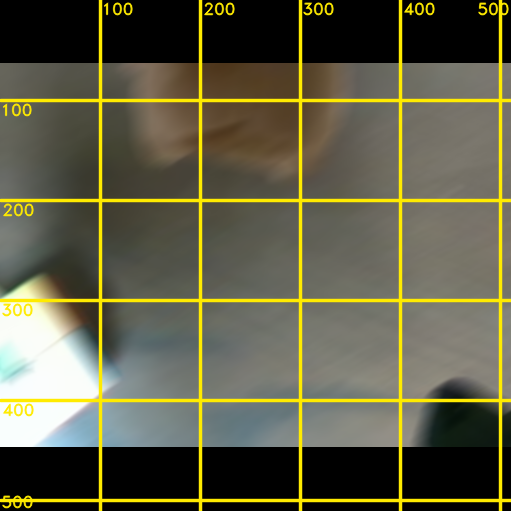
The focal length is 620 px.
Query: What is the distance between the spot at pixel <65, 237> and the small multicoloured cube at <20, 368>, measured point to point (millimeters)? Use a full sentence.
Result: Taking depth into account, the spot at pixel <65, 237> and the small multicoloured cube at <20, 368> are 76 millimeters apart.
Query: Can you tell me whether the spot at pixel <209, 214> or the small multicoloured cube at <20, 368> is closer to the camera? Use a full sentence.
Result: Of the spot at pixel <209, 214> and the small multicoloured cube at <20, 368>, the camera is closer to the small multicoloured cube at <20, 368>.
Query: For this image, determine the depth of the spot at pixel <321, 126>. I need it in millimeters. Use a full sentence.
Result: The spot at pixel <321, 126> sits 252 millimeters from the camera.
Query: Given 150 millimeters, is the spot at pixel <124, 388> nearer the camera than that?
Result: no
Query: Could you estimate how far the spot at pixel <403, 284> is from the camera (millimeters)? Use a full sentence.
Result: The spot at pixel <403, 284> is at a depth of 308 millimeters.
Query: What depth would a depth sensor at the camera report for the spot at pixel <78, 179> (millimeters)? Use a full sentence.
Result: The distance between the lens and the spot at pixel <78, 179> is 276 millimeters.
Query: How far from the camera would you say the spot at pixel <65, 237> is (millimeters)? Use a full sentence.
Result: The camera's distance to the spot at pixel <65, 237> comes out to 272 millimeters.
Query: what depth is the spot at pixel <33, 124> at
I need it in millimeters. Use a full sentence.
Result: Measured from the camera, the spot at pixel <33, 124> is 273 millimeters away.
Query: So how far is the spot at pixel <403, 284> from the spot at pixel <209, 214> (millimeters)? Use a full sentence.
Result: The actual distance between the spot at pixel <403, 284> and the spot at pixel <209, 214> is close to 95 millimeters.
